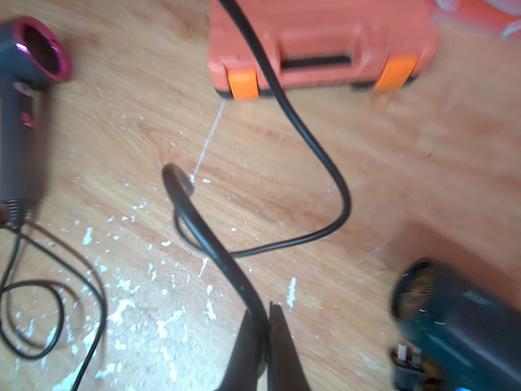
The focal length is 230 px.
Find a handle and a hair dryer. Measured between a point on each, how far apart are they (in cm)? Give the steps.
Handle: pixel (18, 129), depth ≈ 29.1 cm
Hair dryer: pixel (6, 58), depth ≈ 29.1 cm
Gap in the image plane ≈ 8.6 cm
Depth gap = 29.1 - 29.1 = 0.0 cm
Distance = sqrt(gap in the image plane^2 + depth gap^2) = sqrt(8.6^2 + 0.0^2) = 8.6 cm
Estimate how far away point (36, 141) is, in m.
0.326
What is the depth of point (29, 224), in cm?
29.1
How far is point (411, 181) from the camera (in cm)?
26.8
